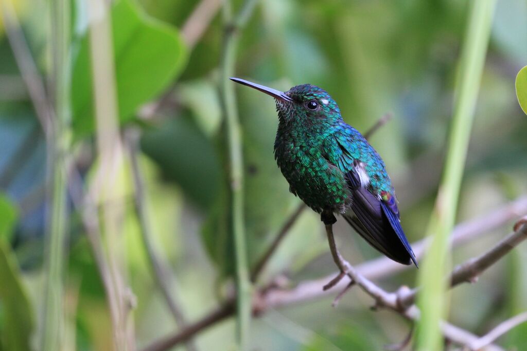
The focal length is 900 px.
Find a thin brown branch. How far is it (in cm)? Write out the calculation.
Pixel: (93, 236)
Edge pixels: (71, 161), (115, 321)
Size in the image = sqrt((115 - 71)^2 + (321 - 161)^2) = 166 px
Real size ≈ 6.0 cm
Distance = focal length * real size / size in the image = 900 * 6.0 / 166 = 32.5 cm
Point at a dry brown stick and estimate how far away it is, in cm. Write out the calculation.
Pixel: (276, 242)
Edge pixels: (250, 280), (303, 203)
Size in the image = sqrt((303 - 250)^2 + (280 - 203)^2) = 93 px
Real size ≈ 2.9 cm
Distance = focal length * real size / size in the image = 900 * 2.9 / 93 = 28.1 cm
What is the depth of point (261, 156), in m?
0.299
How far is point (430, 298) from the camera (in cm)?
14.4
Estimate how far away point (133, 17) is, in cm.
30.3
